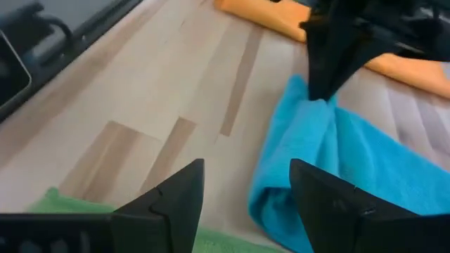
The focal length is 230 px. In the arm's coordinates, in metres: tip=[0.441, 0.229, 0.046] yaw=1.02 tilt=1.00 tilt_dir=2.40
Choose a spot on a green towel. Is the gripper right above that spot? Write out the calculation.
Green towel: at (213, 242)
Spot straight below the gripper: (216, 202)
Gap right in the picture ≈ -0.002 m
Gap up in the picture ≈ -0.025 m
Picture right, in the arm's axes = (cos(yaw), sin(yaw)) = (cos(1.02), sin(1.02)) = (0.523, 0.852)
Picture up, in the arm's axes = (-sin(yaw), cos(yaw)) = (-0.852, 0.523)
Move = gap right × picture right + gap up × picture up = -0.002 × (0.523, 0.852) + (-0.025) × (-0.852, 0.523) = (0.020, -0.015) m
Goal = tip + move = (0.441, 0.229) + (0.020, -0.015) = (0.461, 0.214) m
Distance to move = √(0.020² + (-0.015)²) = 0.025 m
Lined up (within 0.02 m)? 0.025 ≥ 0.02, so no
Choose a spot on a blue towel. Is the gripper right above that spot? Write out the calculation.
Blue towel: at (318, 133)
Spot straight below the gripper: (216, 202)
Gap right in the picture ≈ 0.073 m
Gap up in the picture ≈ 0.052 m
Picture right, in the arm's axes = (cos(yaw), sin(yaw)) = (cos(1.02), sin(1.02)) = (0.523, 0.852)
Picture up, in the arm's axes = (-sin(yaw), cos(yaw)) = (-0.852, 0.523)
Move = gap right × picture right + gap up × picture up = 0.073 × (0.523, 0.852) + 0.052 × (-0.852, 0.523) = (-0.006, 0.089) m
Goal = tip + move = (0.441, 0.229) + (-0.006, 0.089) = (0.435, 0.318) m
Distance to move = √((-0.006)² + 0.089²) = 0.089 m
Lined up (within 0.02 m)? 0.089 ≥ 0.02, so no
